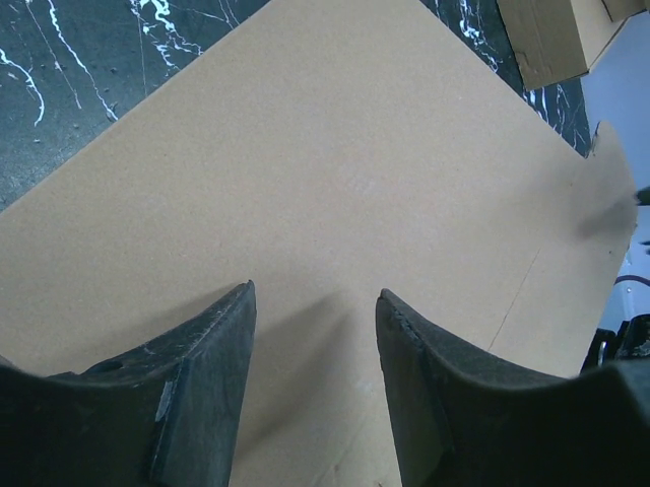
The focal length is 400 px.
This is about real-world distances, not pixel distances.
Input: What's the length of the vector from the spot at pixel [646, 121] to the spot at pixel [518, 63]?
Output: approx 260 mm
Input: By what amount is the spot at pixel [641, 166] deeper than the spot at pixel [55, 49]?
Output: 389 mm behind.
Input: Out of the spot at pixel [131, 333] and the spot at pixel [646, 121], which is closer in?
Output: I'd say the spot at pixel [131, 333].
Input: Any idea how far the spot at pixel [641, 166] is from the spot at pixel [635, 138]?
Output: Approximately 45 mm.
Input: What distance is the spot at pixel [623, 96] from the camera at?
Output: Roughly 546 mm.
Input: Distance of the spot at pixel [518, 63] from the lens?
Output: Roughly 432 mm.
